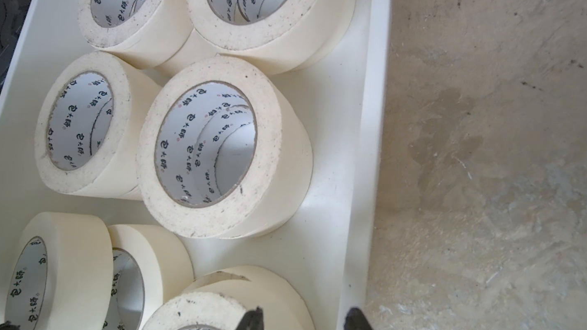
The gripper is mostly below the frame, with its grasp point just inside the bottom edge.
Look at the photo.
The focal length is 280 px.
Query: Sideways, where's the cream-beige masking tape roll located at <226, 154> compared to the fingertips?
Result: To line the gripper up with the cream-beige masking tape roll located at <226, 154>, it needs to move 0.071 m left.
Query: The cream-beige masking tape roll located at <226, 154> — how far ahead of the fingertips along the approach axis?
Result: The forward distance from the fingertips along the gripper's pointing direction to the cream-beige masking tape roll located at <226, 154> is 0.176 m.
